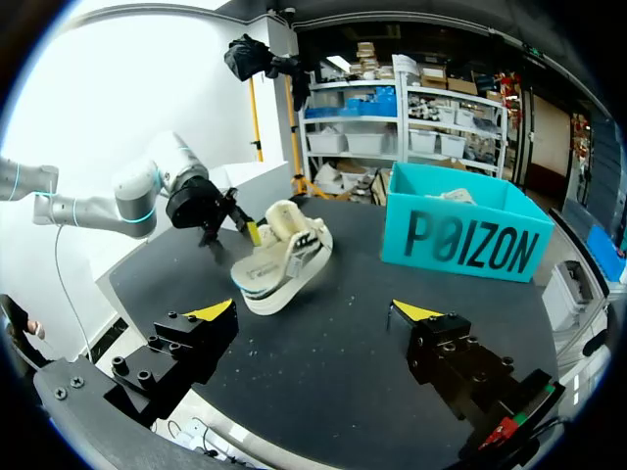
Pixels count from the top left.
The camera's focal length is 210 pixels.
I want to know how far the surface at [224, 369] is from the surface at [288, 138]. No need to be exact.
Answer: ~248 centimeters
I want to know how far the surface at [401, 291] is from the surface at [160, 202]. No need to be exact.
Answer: ~169 centimeters
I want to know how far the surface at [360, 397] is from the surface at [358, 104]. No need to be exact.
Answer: ~238 centimeters
